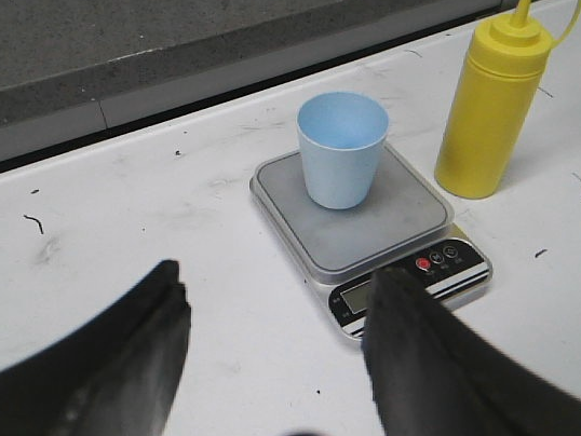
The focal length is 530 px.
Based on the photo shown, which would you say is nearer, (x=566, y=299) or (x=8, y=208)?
(x=566, y=299)

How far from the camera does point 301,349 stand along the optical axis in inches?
16.54

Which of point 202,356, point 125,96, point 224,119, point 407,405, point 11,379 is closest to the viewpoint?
point 11,379

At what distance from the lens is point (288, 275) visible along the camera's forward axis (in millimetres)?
465

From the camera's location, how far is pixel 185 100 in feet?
2.00

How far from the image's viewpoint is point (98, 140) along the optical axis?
593mm

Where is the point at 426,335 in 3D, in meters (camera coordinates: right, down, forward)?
(0.023, 0.020, 0.092)

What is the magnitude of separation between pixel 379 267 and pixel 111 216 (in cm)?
25.9

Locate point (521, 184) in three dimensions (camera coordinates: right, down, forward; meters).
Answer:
(0.232, -0.035, 0.539)

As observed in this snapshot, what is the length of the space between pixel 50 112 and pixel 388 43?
436mm

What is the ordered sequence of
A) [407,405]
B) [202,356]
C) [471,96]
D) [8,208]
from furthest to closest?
[8,208]
[471,96]
[202,356]
[407,405]

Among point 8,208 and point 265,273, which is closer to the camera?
point 265,273

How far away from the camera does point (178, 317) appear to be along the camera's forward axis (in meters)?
0.11

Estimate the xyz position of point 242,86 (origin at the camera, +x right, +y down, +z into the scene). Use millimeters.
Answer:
(-59, -160, 635)

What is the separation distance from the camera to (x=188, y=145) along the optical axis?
0.58m

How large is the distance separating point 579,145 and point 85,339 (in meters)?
0.61

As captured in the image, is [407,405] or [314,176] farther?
[314,176]

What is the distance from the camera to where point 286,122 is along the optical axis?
1.988 feet

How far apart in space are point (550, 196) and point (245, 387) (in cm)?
34.7

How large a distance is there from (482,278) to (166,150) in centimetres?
34.4

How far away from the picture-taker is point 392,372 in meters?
0.11

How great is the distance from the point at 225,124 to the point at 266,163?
126 mm

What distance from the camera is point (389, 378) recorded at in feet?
0.36
